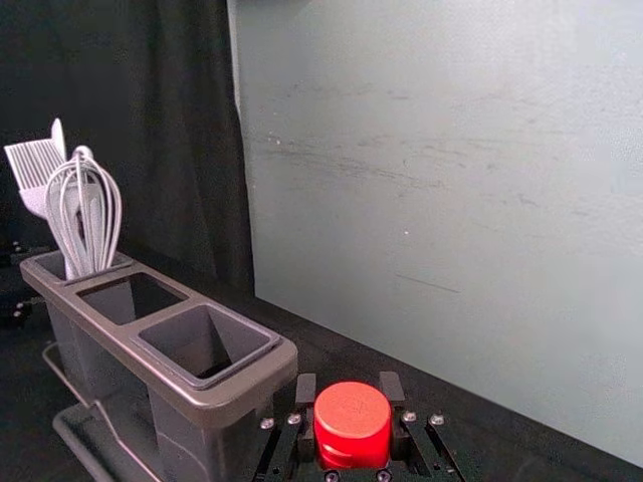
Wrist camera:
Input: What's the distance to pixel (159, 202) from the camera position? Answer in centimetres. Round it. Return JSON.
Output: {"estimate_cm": 90}
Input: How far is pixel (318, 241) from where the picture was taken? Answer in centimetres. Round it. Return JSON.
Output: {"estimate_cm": 87}
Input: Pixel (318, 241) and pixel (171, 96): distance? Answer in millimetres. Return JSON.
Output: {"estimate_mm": 441}
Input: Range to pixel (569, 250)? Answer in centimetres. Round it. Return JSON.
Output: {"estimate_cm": 57}
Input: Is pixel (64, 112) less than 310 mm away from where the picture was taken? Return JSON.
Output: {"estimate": false}
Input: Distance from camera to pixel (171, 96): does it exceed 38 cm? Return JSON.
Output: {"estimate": true}
